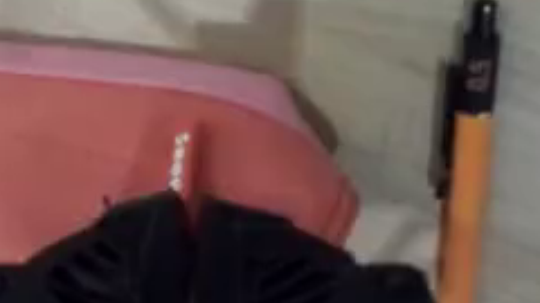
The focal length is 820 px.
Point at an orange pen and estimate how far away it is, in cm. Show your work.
Pixel: (469, 102)
Edges: (433, 179), (489, 184)
Span in the image = sqrt((489 - 433)^2 + (184 - 179)^2) = 56 px
Physical span: about 1.7 cm
Distance = focal length * physical span / span in the image = 820 * 1.7 / 56 = 24.9 cm
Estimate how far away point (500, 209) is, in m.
0.260
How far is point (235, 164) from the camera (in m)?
0.228
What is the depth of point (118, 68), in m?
0.248
